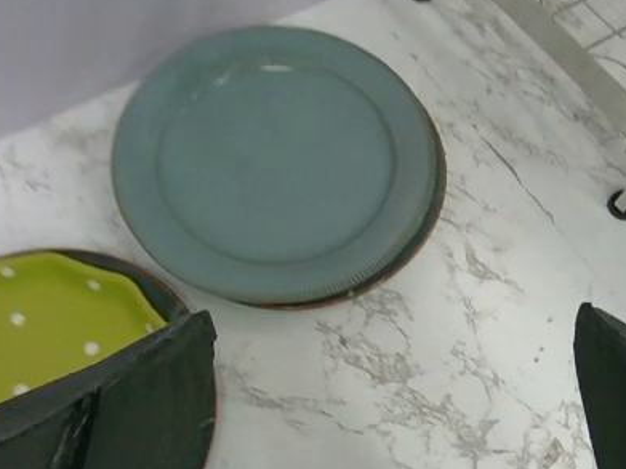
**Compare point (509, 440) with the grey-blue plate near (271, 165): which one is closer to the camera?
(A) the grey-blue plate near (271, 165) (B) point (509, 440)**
B

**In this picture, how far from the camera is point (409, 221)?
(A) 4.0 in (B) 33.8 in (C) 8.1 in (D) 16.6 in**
D

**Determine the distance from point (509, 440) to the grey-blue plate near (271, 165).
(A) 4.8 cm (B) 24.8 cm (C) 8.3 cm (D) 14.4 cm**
B

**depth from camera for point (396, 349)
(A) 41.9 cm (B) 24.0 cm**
A

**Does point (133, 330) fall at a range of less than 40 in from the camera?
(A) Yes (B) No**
A

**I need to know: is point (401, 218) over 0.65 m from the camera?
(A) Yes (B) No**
B

